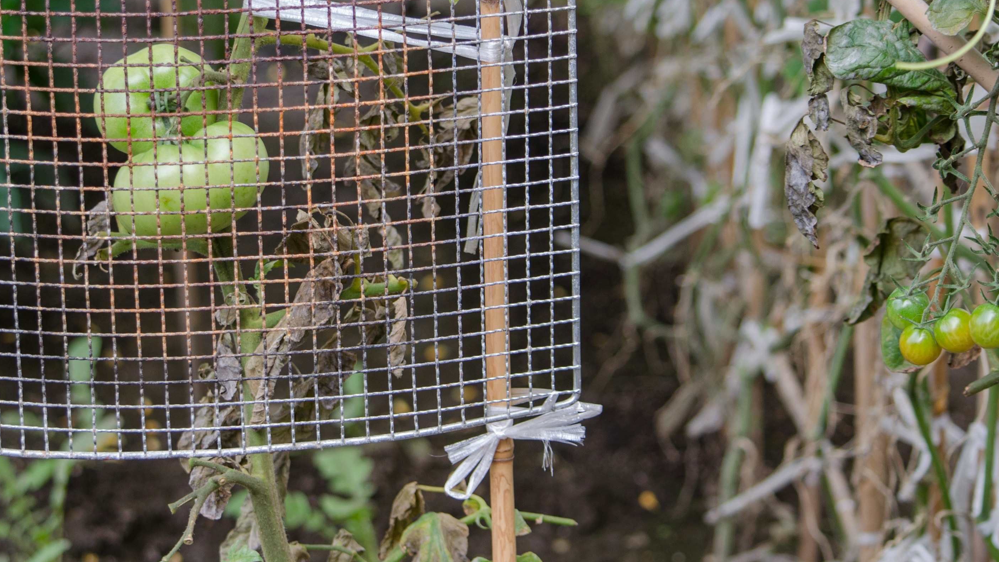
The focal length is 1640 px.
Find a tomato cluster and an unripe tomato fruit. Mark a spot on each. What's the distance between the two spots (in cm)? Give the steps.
Tomato cluster: at (174, 149), depth ≈ 72.6 cm
Unripe tomato fruit: at (189, 185), depth ≈ 72.2 cm
Offset in the image plane ≈ 1.7 cm
Depth offset = 72.6 - 72.2 = 0.4 cm
Total distance = √(offset in the image plane² + depth offset²) = √(1.7² + 0.4²) = 1.7 cm
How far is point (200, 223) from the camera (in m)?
0.734
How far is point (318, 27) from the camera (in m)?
0.738
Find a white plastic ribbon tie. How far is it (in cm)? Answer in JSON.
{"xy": [376, 26], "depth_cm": 73.4}
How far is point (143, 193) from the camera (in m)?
0.724
